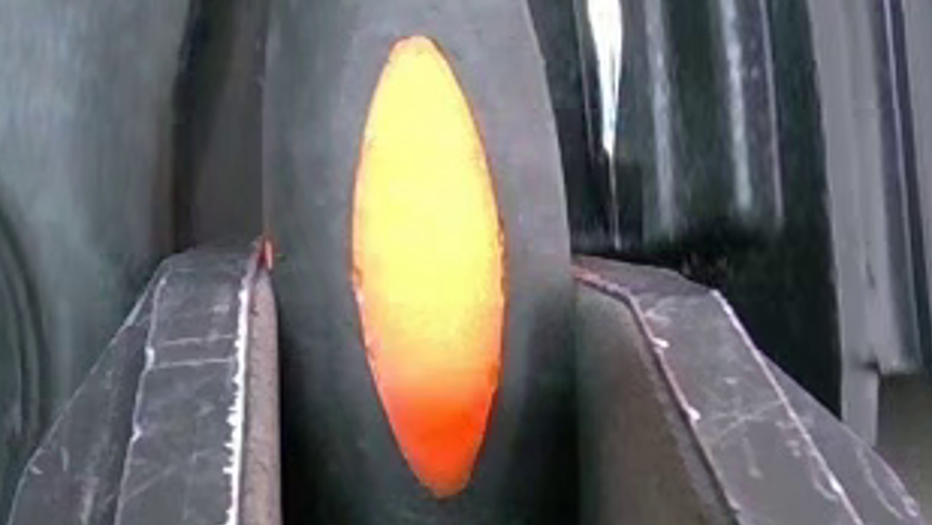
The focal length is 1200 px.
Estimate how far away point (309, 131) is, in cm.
8.5
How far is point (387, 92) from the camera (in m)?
0.084
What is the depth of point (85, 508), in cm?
6.3
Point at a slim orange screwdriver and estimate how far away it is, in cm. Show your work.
Position in the image: (417, 209)
Edge pixels: (265, 99), (545, 83)
Apparent size = √((545 − 265)² + (99 − 83)²) = 280 px
Actual size ≈ 2.0 cm
Distance from the camera = focal length × actual size ÷ apparent size = 1200 × 2.0 ÷ 280 = 8.6 cm
